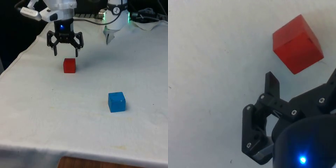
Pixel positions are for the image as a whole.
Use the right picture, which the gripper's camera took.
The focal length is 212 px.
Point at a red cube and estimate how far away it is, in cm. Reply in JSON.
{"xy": [296, 44], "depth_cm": 26.7}
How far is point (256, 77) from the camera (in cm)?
36.2
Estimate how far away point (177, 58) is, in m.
0.332
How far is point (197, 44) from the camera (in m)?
0.317
